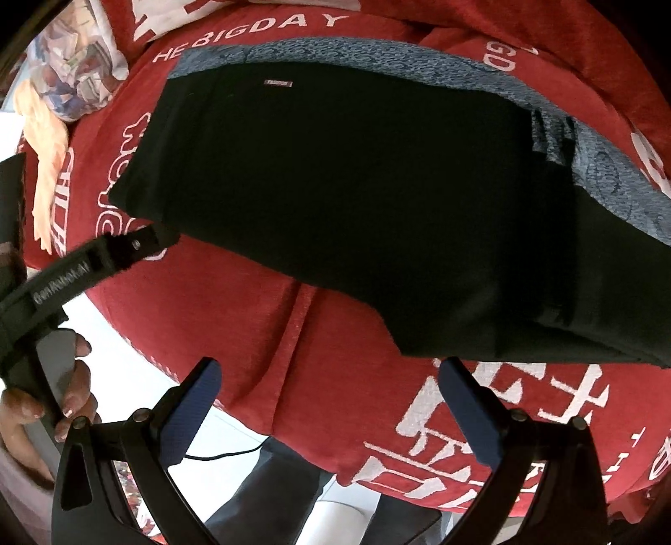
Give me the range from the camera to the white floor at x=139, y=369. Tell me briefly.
The estimated depth of the white floor at x=139, y=369 from the camera is 0.956 metres.
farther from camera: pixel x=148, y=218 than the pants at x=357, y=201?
Yep.
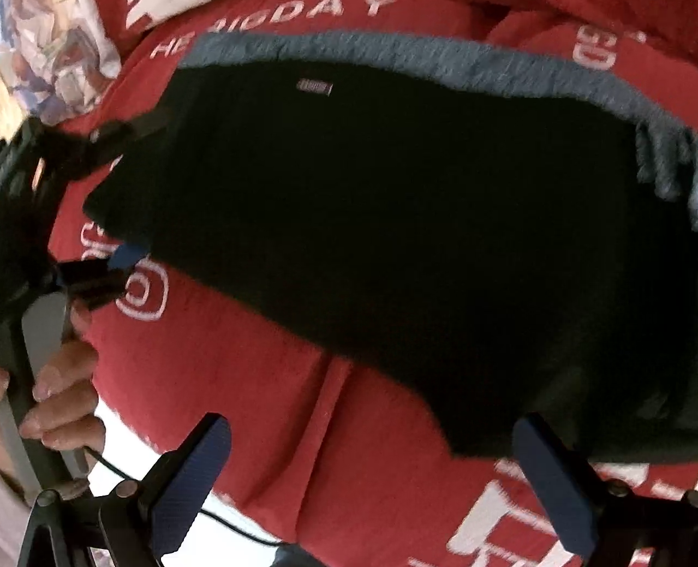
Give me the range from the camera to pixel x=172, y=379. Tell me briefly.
The estimated depth of pixel x=172, y=379 from the camera is 0.224 metres.
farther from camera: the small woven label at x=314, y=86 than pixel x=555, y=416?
Yep.
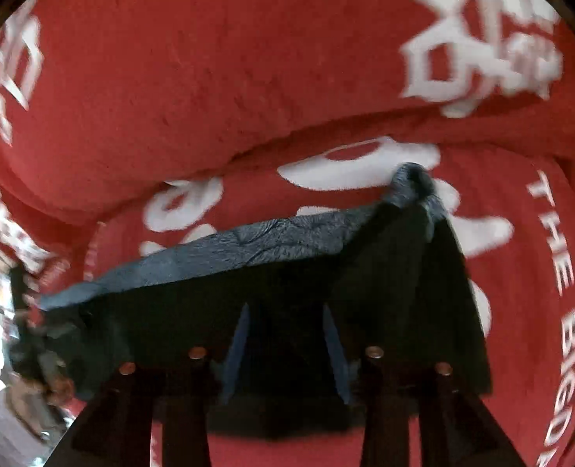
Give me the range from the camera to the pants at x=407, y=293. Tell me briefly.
The estimated depth of the pants at x=407, y=293 from the camera is 0.130 metres.
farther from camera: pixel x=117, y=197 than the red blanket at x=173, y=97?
Yep.
